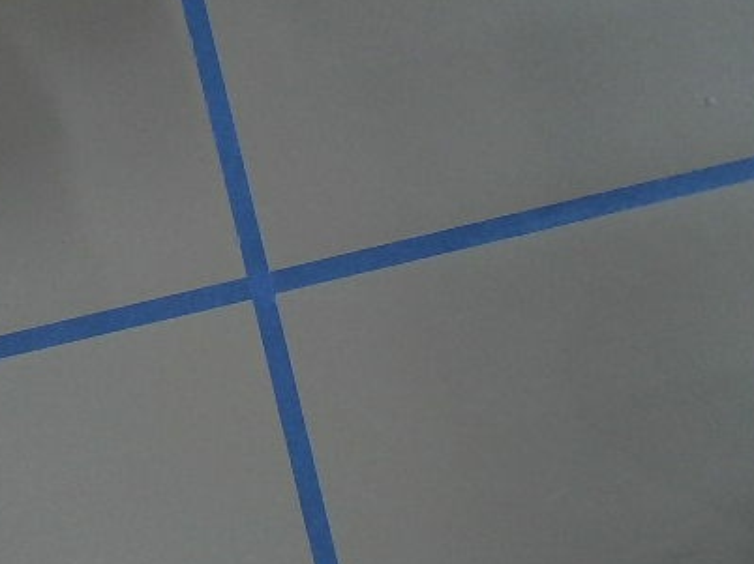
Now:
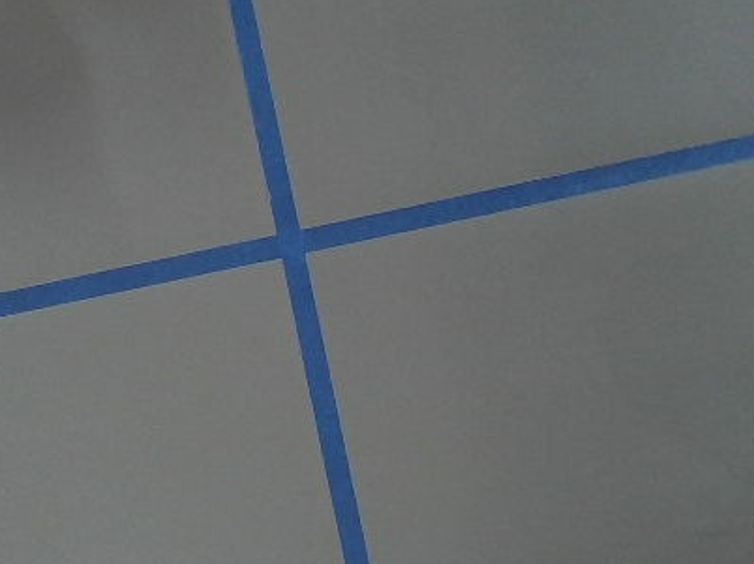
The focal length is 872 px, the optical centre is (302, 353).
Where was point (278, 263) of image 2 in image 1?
[249, 304]
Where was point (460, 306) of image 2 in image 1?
[425, 341]
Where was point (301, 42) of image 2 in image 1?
[265, 92]
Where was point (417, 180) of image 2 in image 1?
[380, 221]
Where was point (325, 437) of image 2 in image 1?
[299, 471]
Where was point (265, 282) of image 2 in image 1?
[236, 322]
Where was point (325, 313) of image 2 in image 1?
[295, 351]
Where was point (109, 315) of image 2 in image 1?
[87, 359]
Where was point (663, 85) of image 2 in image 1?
[613, 124]
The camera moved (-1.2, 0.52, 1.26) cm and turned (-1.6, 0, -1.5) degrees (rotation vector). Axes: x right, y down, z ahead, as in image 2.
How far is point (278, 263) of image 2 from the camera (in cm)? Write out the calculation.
In image 1: (249, 304)
Lens distortion: small
Corrected for the turn = (249, 304) rotated by (1.6, 0, 1.5) degrees = (251, 278)
Disparity in x = 251 - 278 = -27 px
Pixels from centre = 251 - 302 = -51 px
Depth = (focal length × move right - pixels from centre × move ahead) / disparity = (872 × (-1.2) - (-51) × 1.26) / (-27) = (-1046.4 - (-64.26)) / (-27) = -982.14 / (-27) = 36.4 cm
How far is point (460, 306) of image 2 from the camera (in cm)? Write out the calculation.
In image 1: (425, 341)
Lens distortion: small
Corrected for the turn = (425, 341) rotated by (1.6, 0, 1.5) degrees = (426, 320)
Disparity in x = 426 - 460 = -34 px
Pixels from centre = 426 - 302 = 124 px
Depth = (focal length × move right - pixels from centre × move ahead) / disparity = (872 × (-1.2) - 124 × 1.26) / (-34) = (-1046.4 - 156.24) / (-34) = -1202.64 / (-34) = 35.4 cm
